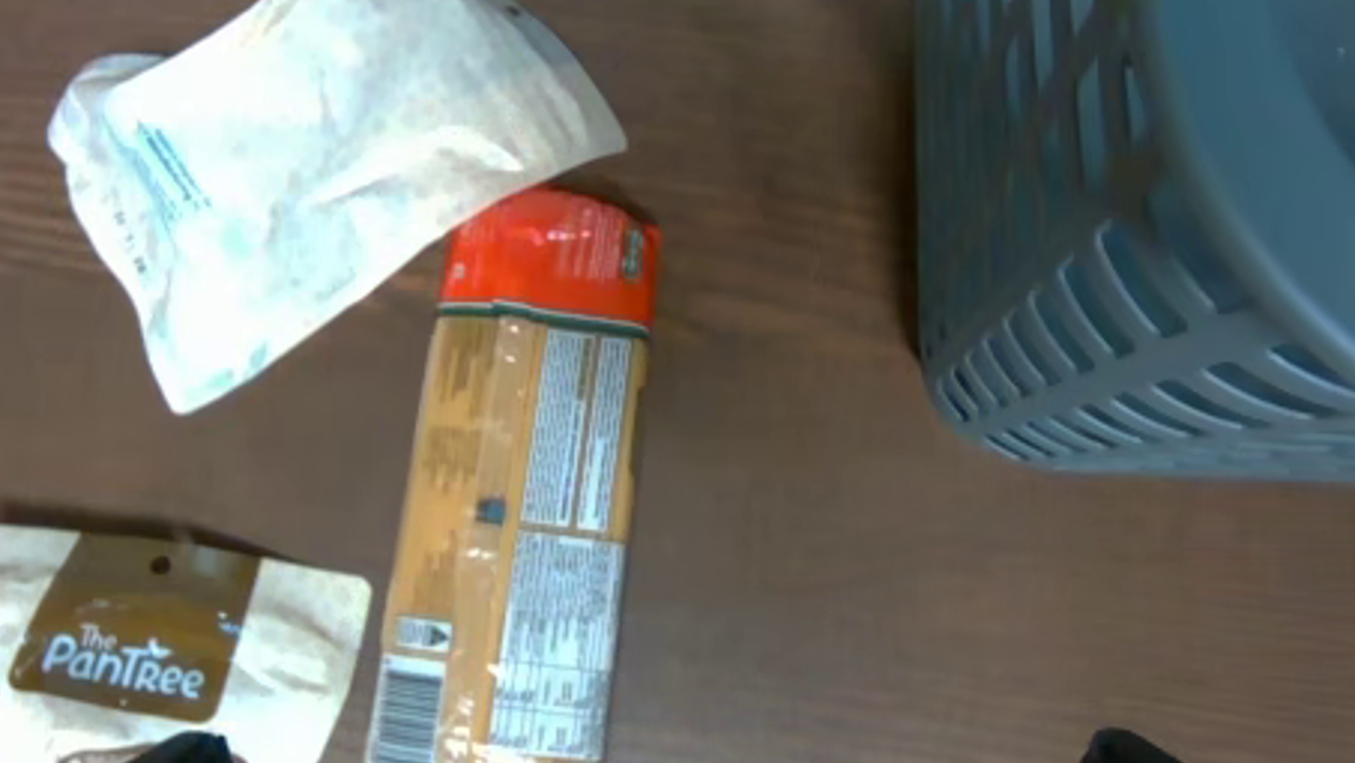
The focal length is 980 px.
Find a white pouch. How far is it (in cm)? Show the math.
Pixel: (276, 157)
Edges: (105, 260), (515, 8)
Size in pixels = sqrt((515 - 105)**2 + (260 - 8)**2) = 481 px
Actual size ~ 19.7 cm
Depth = focal length * actual size / size in pixels = 980 * 19.7 / 481 = 40.1 cm
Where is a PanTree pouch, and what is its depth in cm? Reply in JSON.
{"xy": [112, 641], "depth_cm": 34.7}
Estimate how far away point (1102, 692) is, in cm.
38.2
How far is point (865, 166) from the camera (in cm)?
41.8
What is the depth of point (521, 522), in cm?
36.2
